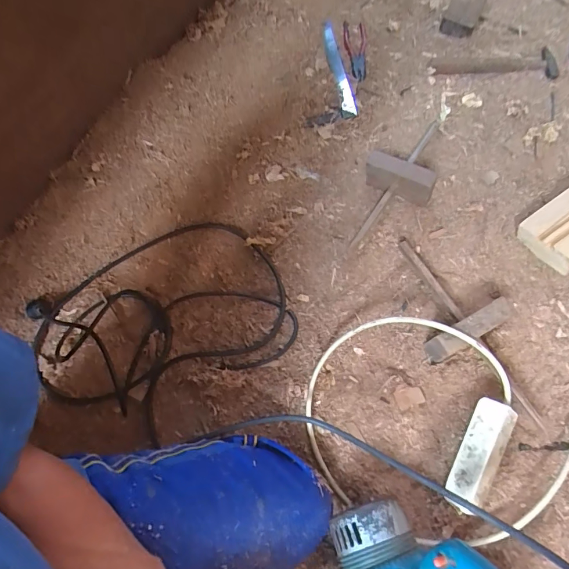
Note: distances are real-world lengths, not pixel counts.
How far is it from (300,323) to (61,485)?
42.0 centimetres

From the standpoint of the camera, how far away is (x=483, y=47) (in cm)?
94.2

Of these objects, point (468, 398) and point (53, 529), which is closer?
point (53, 529)

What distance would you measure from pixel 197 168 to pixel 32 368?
1.890ft

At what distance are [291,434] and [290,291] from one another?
245 millimetres

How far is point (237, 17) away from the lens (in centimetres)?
102.9

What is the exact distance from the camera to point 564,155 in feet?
2.561

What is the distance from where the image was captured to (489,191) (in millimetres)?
768

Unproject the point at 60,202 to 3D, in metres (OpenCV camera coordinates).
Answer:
(-0.425, -0.155, 0.719)

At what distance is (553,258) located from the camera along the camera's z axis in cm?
65.0

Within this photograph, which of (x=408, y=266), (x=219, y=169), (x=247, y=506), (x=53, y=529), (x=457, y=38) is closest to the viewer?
(x=53, y=529)

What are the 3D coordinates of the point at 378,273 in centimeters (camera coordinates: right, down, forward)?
(17.5, -2.0, 70.2)

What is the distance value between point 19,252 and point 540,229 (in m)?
0.937

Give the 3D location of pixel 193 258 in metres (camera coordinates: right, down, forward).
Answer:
(-0.179, -0.052, 0.741)

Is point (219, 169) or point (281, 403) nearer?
point (281, 403)

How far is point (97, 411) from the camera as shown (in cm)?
63.9

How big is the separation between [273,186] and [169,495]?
592 mm

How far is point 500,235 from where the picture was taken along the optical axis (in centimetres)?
71.8

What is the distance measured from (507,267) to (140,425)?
0.707 meters

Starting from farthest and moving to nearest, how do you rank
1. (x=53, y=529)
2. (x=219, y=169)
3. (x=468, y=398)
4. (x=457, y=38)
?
(x=457, y=38) → (x=219, y=169) → (x=468, y=398) → (x=53, y=529)

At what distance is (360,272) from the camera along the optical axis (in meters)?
0.708

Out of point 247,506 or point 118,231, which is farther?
point 118,231

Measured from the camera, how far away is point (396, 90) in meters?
0.905
